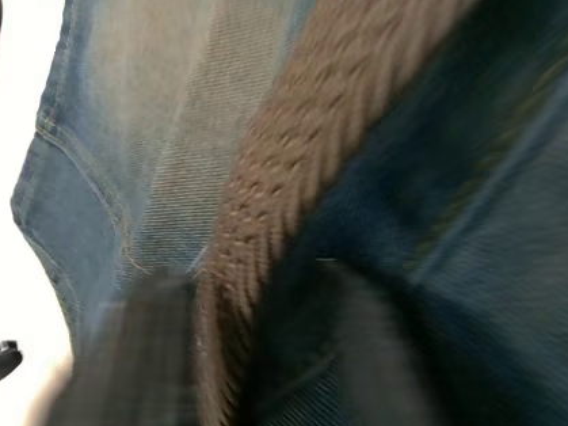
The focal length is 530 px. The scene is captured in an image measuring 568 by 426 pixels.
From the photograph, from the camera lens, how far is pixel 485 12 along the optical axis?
78mm

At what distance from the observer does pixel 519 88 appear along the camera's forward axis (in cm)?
8.0

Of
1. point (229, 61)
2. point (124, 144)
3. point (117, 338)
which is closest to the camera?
point (117, 338)

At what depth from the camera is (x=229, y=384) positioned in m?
0.098

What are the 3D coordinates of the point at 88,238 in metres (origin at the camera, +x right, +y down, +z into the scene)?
(-0.087, 0.011, 0.232)

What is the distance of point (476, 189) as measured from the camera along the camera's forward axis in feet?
0.277

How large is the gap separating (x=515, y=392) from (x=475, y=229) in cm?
2.4

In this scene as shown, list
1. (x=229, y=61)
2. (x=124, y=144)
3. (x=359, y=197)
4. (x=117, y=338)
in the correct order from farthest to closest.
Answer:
(x=124, y=144) → (x=229, y=61) → (x=359, y=197) → (x=117, y=338)

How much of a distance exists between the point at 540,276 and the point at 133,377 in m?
0.057

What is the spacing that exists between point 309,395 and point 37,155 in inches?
9.34

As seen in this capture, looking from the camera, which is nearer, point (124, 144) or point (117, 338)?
point (117, 338)

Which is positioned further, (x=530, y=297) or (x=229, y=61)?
(x=229, y=61)

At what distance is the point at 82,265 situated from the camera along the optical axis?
0.236 metres

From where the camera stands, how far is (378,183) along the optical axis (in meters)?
0.090

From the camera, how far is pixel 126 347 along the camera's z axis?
0.067m

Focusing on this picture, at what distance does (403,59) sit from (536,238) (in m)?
0.031

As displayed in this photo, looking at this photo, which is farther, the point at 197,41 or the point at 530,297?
the point at 197,41

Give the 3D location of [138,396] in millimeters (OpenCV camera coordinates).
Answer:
(-17, 21, 60)

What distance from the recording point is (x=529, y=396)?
7.5cm

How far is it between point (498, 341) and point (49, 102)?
0.854 ft

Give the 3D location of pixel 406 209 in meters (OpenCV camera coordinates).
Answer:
(0.020, 0.000, 0.091)

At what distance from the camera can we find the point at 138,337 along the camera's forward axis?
69mm
